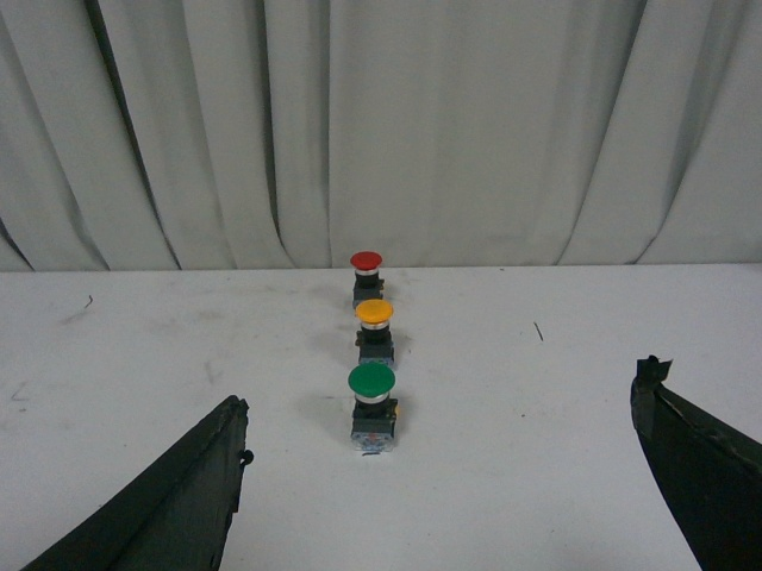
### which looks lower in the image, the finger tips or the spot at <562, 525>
The spot at <562, 525>.

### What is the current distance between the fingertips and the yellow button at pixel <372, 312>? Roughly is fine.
37cm.

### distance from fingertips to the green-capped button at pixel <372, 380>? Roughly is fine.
29cm.

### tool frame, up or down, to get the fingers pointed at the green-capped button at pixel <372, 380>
Down.

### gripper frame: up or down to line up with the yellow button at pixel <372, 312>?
Down.

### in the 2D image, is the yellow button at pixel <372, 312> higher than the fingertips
Yes.

